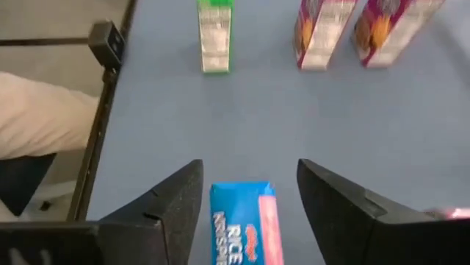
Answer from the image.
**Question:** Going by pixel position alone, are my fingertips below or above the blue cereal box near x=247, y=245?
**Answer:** above

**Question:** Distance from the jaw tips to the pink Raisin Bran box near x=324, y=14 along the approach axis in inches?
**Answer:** around 8.4 inches

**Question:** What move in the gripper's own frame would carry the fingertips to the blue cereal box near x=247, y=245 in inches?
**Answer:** 0.1 inches left; 1.7 inches down; 0.0 inches forward

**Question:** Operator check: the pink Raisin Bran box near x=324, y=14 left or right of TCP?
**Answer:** right

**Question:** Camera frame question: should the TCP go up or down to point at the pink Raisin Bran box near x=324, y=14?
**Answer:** up

